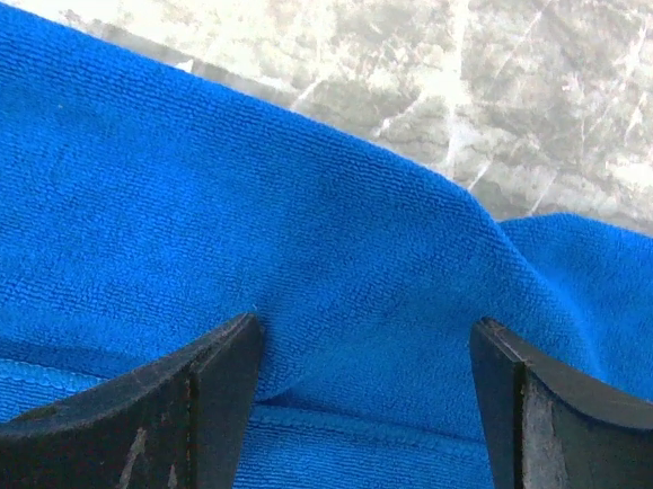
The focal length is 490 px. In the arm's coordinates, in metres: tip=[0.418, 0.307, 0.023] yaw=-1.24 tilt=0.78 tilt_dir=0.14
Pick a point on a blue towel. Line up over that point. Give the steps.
Blue towel: at (131, 207)
Spot straight below the gripper: (365, 329)
Gap right in the image ≈ -0.067 m
Gap up in the image ≈ 0.037 m
Image right, in the arm's axes = (cos(yaw), sin(yaw)) = (cos(-1.24), sin(-1.24)) = (0.325, -0.946)
Image up, in the arm's axes = (-sin(yaw), cos(yaw)) = (0.946, 0.325)
Move = gap right × image right + gap up × image up = -0.067 × (0.325, -0.946) + 0.037 × (0.946, 0.325) = (0.013, 0.075) m
Target = tip + move = (0.418, 0.307) + (0.013, 0.075) = (0.431, 0.382) m
Distance to move = √(0.013² + 0.075²) = 0.076 m
Lined up already (within 0.02 m)? 0.076 ≥ 0.02, so no
